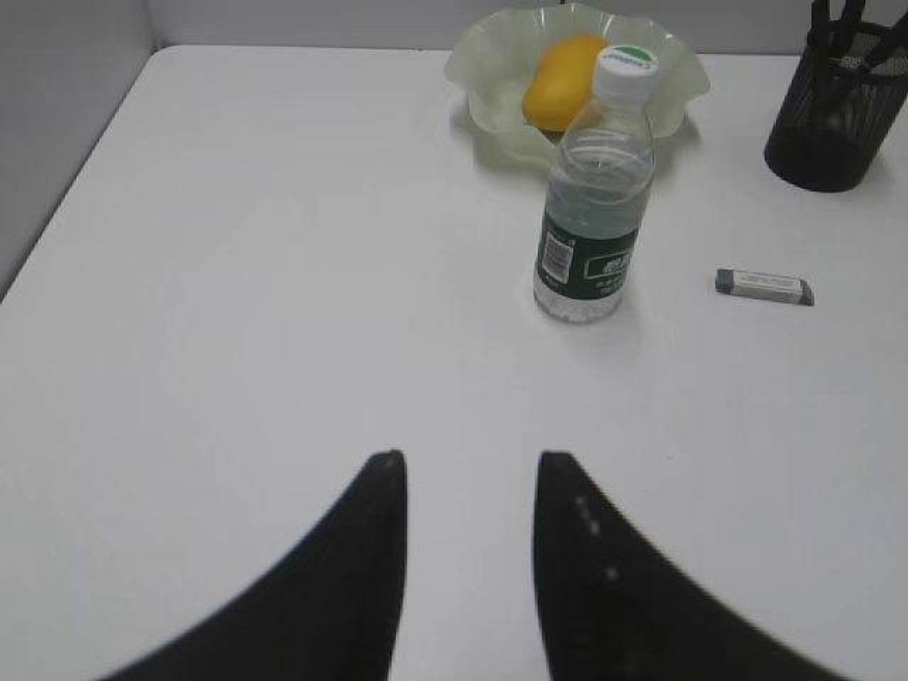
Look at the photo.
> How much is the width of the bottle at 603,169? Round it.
5 cm
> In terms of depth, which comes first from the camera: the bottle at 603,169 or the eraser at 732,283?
The bottle
